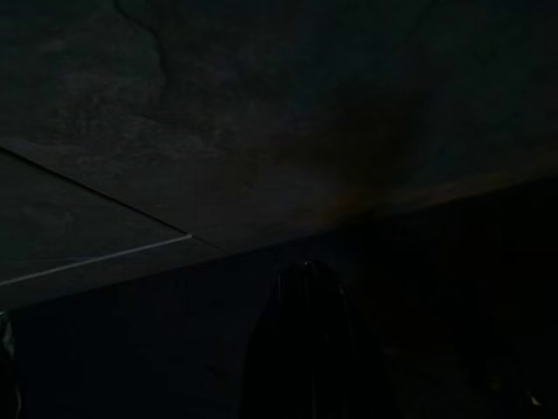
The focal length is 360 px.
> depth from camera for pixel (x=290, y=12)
It's roughly 9.6 centimeters from the lens.
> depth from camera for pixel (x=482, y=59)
It's roughly 14.7 centimeters from the lens.
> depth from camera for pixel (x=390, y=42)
It's roughly 12.0 centimeters from the lens.
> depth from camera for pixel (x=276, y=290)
It's roughly 9.6 centimeters from the lens.
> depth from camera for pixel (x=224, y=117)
It's roughly 14.1 centimeters from the lens.
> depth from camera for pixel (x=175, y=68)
It's roughly 10.5 centimeters from the lens.
